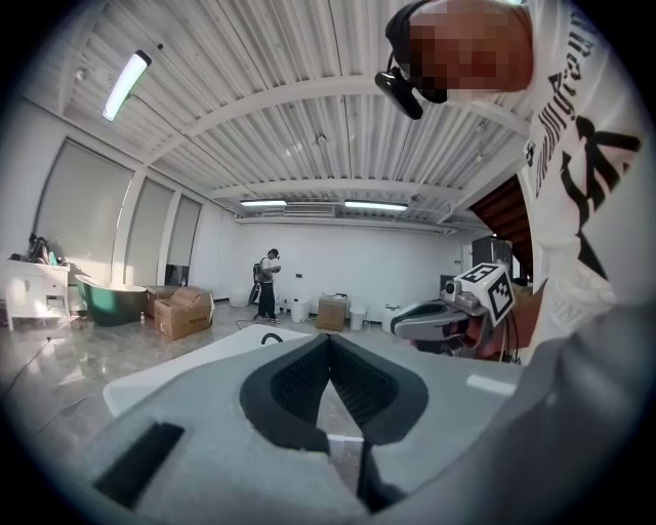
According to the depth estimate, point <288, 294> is 4.3 m from the camera.
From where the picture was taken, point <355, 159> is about 2.1 m away.
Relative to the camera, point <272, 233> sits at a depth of 4.6 m.
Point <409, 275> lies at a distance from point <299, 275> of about 3.0 m.
